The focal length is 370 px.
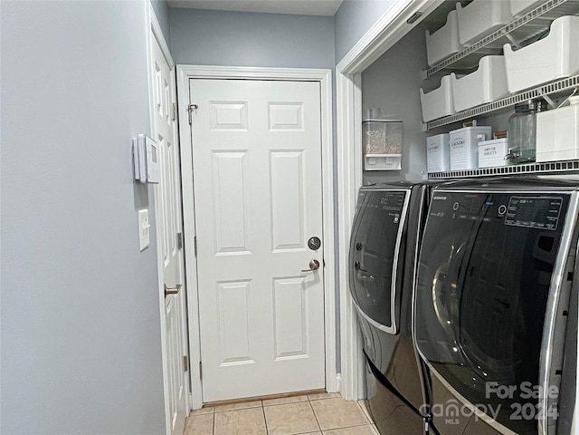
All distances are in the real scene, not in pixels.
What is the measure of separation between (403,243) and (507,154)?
689mm

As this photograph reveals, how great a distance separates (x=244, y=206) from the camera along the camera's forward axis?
2.38 metres

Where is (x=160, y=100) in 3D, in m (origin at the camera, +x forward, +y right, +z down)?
(1.81, -0.62, -0.57)

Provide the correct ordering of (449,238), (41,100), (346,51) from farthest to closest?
(346,51), (449,238), (41,100)

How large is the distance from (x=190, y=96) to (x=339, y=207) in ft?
3.79

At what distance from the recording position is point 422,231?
1611 millimetres

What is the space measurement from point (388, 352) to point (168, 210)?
133 centimetres

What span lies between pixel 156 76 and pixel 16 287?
4.57 feet

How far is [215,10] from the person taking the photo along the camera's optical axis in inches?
88.4

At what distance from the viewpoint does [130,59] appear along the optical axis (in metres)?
1.20

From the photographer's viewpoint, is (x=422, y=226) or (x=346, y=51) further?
(x=346, y=51)

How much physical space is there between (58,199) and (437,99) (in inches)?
84.5

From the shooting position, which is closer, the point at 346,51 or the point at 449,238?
the point at 449,238

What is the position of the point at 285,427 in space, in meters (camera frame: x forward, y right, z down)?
(2.21, -0.02, 1.24)

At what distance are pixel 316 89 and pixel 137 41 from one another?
1.31 m

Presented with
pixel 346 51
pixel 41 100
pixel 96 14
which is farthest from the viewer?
pixel 346 51

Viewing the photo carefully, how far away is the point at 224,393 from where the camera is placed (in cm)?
246

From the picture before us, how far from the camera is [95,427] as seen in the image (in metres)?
0.79

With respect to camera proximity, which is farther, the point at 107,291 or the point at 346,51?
the point at 346,51

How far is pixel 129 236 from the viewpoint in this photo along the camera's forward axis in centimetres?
113

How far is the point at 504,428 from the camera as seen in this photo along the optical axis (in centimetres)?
105

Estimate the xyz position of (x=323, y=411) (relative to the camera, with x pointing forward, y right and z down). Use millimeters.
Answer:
(2346, 213, 1218)

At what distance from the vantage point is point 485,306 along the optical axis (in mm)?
1119
